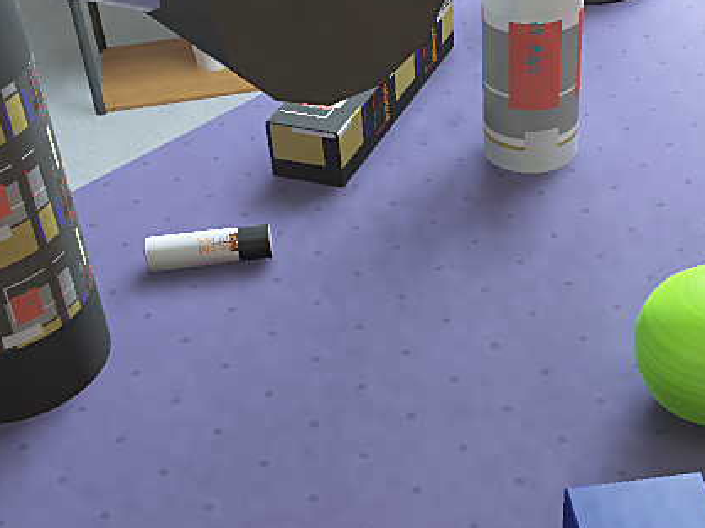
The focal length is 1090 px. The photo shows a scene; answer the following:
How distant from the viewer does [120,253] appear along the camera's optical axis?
1.986 feet

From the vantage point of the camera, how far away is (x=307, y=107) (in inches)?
25.39

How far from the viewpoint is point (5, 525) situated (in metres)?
0.458

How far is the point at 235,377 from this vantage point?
51.8 cm

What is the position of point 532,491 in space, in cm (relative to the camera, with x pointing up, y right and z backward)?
(-9.4, 7.4, -44.6)

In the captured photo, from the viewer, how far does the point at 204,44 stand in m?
0.256

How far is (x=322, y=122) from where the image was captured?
629mm

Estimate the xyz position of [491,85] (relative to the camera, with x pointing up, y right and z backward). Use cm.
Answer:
(10.3, 8.0, -61.9)

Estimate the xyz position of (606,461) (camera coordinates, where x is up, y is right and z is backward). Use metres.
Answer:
(-0.083, 0.107, -0.455)

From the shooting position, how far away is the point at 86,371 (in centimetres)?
51.8

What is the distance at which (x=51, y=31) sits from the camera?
2439mm

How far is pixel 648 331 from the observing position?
44.8 cm
